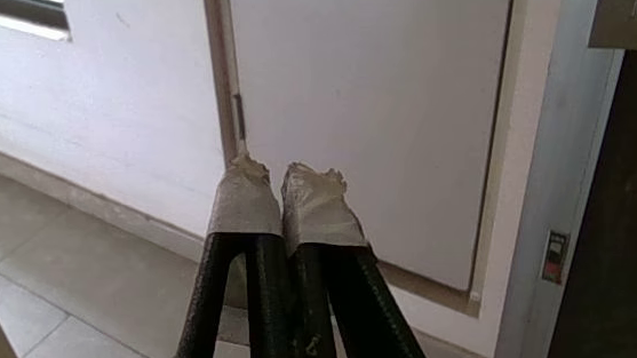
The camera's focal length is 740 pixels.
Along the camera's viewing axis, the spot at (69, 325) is 168 cm out.
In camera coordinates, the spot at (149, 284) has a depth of 176 cm.
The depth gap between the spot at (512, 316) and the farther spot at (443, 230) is 30 cm.
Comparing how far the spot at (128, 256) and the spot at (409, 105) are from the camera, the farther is the spot at (128, 256).
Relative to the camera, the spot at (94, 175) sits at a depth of 189 cm.
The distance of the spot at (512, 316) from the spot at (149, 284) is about 95 cm.
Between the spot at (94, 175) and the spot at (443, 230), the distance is 95 cm.
